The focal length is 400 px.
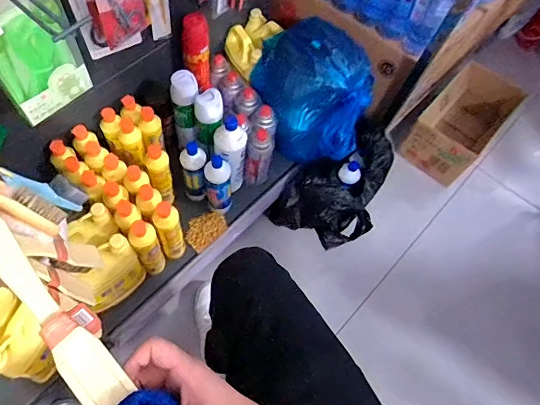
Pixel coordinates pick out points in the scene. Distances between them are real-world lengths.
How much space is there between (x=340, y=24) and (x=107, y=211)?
30.50 inches

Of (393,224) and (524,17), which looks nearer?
(393,224)

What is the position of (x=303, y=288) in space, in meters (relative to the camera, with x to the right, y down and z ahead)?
(0.091, 0.252, 1.230)

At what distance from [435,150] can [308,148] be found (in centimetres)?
43.9

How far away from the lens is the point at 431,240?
1463mm

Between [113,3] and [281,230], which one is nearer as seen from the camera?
[113,3]

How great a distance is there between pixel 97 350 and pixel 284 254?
2.996 feet

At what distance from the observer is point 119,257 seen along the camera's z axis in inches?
29.70

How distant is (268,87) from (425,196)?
644mm

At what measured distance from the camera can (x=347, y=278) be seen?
4.141 feet

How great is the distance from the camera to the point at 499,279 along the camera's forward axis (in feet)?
4.658

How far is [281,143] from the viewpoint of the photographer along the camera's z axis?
1028 millimetres

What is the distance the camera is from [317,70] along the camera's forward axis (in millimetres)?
893

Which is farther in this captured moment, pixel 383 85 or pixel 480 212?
pixel 480 212

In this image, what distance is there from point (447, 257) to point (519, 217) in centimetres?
24.4

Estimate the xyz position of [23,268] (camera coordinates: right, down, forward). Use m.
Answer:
(-0.214, 0.058, 0.328)

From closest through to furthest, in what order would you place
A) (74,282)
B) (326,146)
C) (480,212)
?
(74,282) < (326,146) < (480,212)

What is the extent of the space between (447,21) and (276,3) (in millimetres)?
492

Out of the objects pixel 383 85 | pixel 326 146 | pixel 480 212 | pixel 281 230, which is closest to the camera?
pixel 326 146

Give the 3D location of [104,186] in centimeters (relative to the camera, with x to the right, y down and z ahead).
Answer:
(-34.2, -3.4, 79.1)

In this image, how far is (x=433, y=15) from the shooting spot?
2.954 ft

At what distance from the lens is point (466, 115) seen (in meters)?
1.408

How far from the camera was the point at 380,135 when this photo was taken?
3.615 feet
